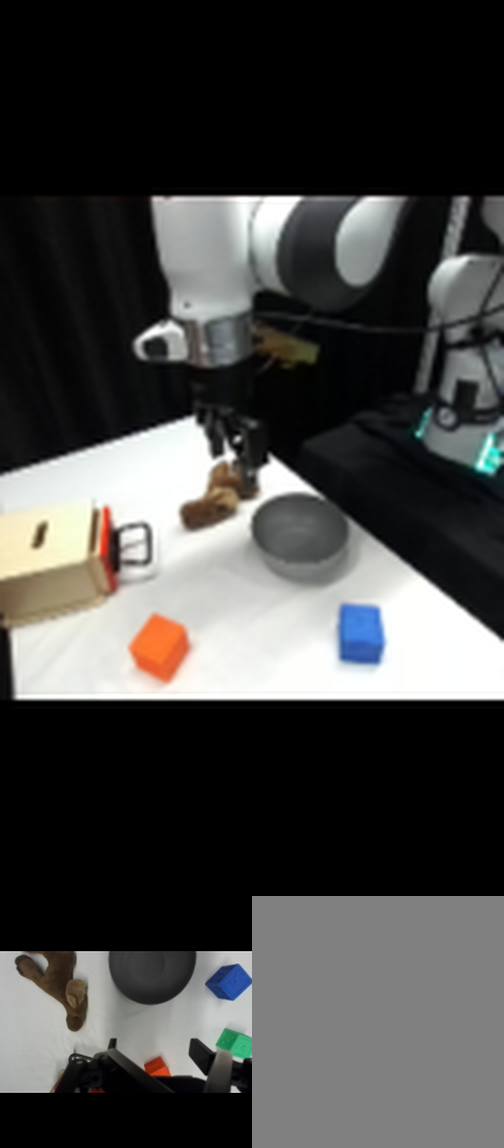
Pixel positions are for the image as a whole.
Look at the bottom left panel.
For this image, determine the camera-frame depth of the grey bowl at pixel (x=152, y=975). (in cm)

33.2

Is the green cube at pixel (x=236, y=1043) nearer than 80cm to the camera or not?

Yes.

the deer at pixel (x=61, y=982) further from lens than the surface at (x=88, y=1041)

No.

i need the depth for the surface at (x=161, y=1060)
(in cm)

37.7

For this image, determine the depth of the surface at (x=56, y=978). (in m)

0.288

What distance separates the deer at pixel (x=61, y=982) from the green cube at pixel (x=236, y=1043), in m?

0.436

